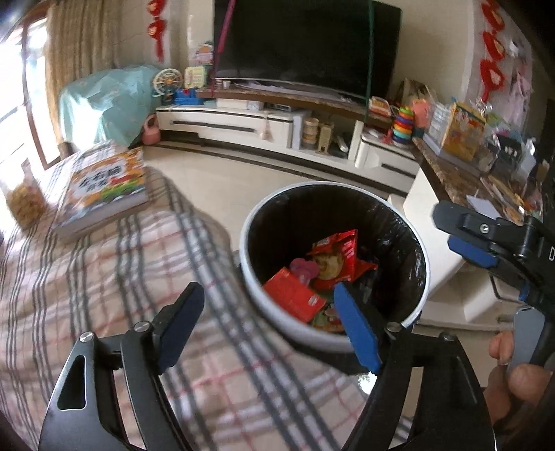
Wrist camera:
Quick sanity check: point (296, 352) more than 10 cm out from the camera?
A) No
B) Yes
B
Now find how far the picture book seen at (104, 187) is from the plaid-covered sofa seen at (104, 284).
A) 17.0 cm
B) 11.8 cm
A
Where along the depth axis is the plaid-covered sofa seen at (104, 284), counting from the camera?
A) 32.3 cm
B) 64.5 cm
C) 8.1 cm
D) 16.2 cm
D
Tell me how far into the scene the picture book seen at (104, 187) sits, measured from the camera.
A) 11.5 cm
B) 25.1 cm
C) 5.2 cm
D) 55.0 cm
B
Check whether the distance from the camera to point (298, 137) exceeds 300 cm.
A) Yes
B) No
B
Depth comparison between point (111, 85) and point (357, 267): which is farther?
A) point (111, 85)
B) point (357, 267)
A
Find how much deeper point (315, 239) is than point (318, 385) in this image.
A) 31.9 cm
B) 17.0 cm
C) 60.2 cm
B
What's the distance to point (321, 382) from the camera position?
A) 9.0 cm
B) 12.6 cm
C) 25.0 cm
D) 17.8 cm
B
